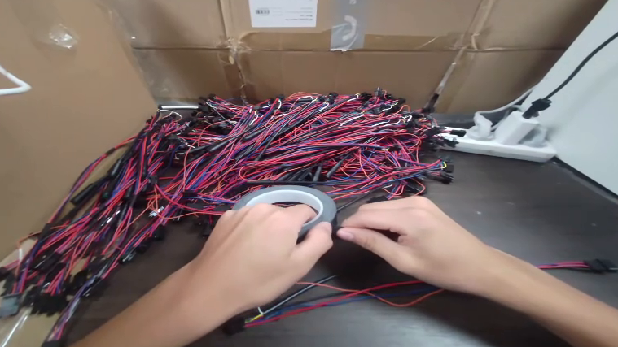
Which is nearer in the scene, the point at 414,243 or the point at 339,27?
the point at 414,243

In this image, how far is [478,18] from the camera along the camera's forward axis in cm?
33.2

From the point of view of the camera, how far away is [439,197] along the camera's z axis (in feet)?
1.195

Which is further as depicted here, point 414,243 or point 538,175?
point 538,175

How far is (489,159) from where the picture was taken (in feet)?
1.394

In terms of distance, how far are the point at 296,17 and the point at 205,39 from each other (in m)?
0.159

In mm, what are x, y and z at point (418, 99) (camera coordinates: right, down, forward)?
(201, -186, 476)

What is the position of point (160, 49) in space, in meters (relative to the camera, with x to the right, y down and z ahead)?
(-0.267, -0.294, 0.388)

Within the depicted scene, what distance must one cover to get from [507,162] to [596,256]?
0.580 ft

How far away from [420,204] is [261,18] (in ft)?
1.284

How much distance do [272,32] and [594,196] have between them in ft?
1.725

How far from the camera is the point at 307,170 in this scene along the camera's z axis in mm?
356

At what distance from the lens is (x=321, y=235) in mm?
215

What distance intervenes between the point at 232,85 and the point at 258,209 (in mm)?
387

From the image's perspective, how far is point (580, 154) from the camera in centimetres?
40.7

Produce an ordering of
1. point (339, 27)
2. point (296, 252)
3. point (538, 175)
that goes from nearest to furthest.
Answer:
1. point (296, 252)
2. point (339, 27)
3. point (538, 175)

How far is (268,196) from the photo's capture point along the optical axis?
304 millimetres

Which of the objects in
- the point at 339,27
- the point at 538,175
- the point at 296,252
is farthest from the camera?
the point at 538,175

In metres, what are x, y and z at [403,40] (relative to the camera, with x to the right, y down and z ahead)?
(0.140, -0.266, 0.357)

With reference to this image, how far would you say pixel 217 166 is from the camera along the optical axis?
333mm

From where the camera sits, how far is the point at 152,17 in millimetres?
333

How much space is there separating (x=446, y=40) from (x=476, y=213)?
1.035 feet
